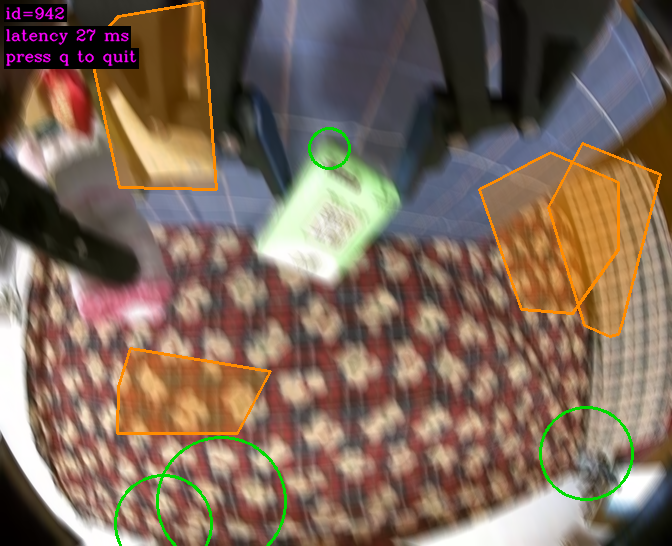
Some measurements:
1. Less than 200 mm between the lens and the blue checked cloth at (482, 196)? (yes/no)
No
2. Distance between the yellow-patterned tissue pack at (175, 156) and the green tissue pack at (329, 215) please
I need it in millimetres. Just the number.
201
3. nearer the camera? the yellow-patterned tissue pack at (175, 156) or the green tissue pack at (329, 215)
green tissue pack
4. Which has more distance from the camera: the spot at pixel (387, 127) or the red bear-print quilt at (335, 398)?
red bear-print quilt at (335, 398)
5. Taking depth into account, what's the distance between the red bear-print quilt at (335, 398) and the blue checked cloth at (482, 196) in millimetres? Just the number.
421
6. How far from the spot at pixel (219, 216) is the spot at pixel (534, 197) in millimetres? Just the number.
577
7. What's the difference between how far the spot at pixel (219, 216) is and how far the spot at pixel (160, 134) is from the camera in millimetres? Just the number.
365
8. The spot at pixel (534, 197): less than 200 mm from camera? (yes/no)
No
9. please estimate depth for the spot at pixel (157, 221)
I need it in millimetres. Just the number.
432
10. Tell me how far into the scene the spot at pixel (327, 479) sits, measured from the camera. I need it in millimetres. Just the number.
348
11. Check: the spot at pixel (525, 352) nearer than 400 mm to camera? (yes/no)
No
